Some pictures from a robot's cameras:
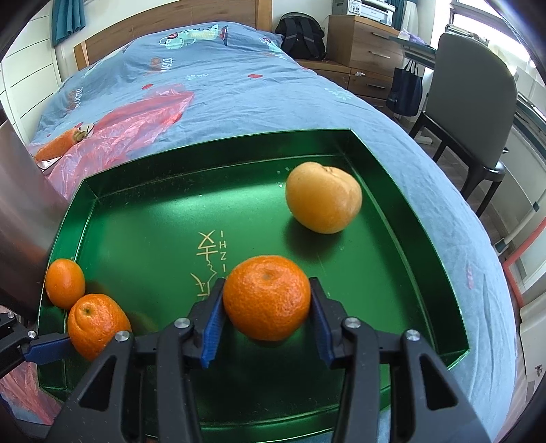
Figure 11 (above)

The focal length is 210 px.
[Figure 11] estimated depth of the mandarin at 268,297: 9 cm.
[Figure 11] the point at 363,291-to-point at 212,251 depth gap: 2 cm.
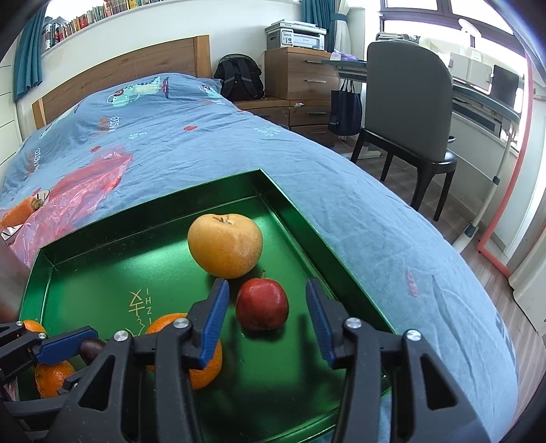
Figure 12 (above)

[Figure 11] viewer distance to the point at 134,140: 22 cm.
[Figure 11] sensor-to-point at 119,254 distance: 14 cm.
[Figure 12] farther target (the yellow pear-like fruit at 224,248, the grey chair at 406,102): The grey chair.
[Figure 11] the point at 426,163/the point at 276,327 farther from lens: The point at 426,163.
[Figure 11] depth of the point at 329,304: 9 cm.
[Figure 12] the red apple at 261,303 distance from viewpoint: 11 cm.
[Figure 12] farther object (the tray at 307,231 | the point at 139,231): The point at 139,231.
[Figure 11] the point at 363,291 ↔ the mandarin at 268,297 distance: 7 cm.
